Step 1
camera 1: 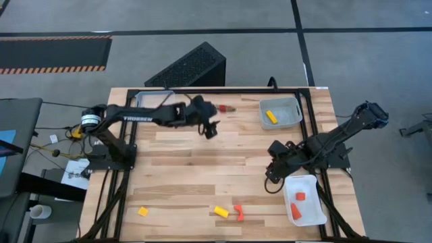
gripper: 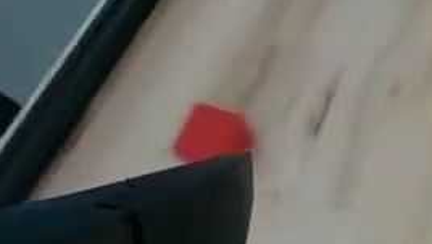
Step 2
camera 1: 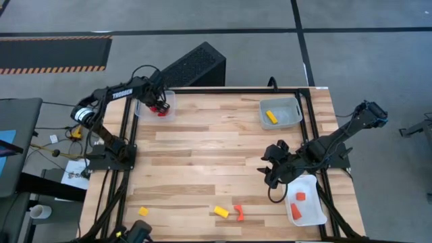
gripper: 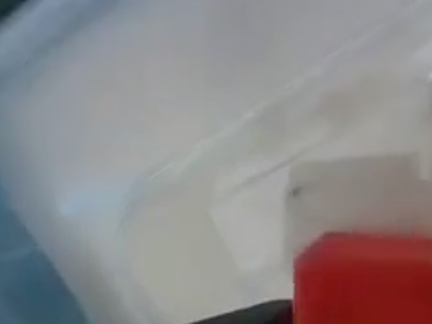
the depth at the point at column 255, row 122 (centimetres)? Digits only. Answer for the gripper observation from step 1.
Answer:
31.4
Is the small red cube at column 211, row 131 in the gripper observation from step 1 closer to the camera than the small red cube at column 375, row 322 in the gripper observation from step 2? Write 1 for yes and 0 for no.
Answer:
0
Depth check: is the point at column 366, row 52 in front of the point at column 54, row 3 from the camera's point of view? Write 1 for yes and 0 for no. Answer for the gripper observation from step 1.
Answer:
1
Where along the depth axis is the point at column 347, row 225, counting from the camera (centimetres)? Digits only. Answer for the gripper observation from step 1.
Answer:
26.9
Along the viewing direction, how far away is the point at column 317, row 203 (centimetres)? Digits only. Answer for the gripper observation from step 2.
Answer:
15.5
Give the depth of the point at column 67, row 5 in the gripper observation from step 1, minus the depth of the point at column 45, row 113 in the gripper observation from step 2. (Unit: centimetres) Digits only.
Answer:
156.6
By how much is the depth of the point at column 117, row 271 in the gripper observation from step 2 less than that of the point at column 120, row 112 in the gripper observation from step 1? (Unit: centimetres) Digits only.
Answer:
17.2
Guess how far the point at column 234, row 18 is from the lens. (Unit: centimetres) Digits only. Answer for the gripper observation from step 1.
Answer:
35.3
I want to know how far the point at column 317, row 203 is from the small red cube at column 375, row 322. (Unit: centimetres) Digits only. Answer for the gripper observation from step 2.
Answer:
4.2
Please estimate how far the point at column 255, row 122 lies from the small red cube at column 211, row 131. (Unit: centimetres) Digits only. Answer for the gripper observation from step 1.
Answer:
3.6
